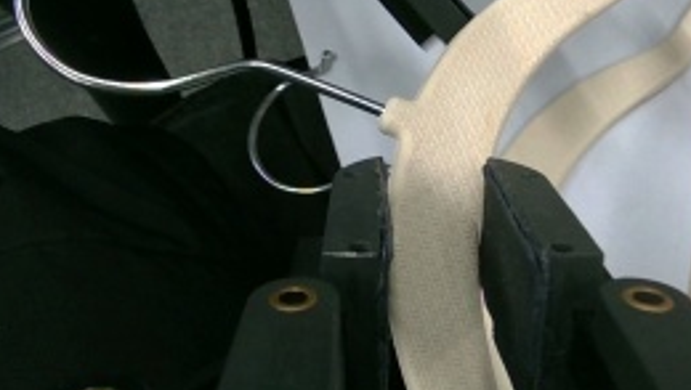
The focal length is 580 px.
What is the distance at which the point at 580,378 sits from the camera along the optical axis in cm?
6.9

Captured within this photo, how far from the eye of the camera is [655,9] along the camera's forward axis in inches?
6.76

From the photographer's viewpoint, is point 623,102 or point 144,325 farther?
point 144,325

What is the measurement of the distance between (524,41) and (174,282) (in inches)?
6.14

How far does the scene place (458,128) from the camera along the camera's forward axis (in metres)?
0.096

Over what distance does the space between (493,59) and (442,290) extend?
0.042 metres

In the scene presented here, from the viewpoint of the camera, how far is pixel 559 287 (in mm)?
67

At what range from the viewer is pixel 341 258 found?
0.238 feet

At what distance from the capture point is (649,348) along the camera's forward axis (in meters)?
0.056

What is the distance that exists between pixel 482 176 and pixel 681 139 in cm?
9.3

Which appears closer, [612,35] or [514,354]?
[514,354]

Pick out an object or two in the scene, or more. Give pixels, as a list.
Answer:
- metal hook (144, 86)

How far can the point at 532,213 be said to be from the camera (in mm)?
76

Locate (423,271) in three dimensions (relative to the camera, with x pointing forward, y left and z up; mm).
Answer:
(90, -12, -12)

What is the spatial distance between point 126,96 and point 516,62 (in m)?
0.423

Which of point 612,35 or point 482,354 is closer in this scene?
point 482,354

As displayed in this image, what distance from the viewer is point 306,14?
21.3 centimetres

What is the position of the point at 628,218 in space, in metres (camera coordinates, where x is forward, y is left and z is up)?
(0.148, -0.075, -0.006)
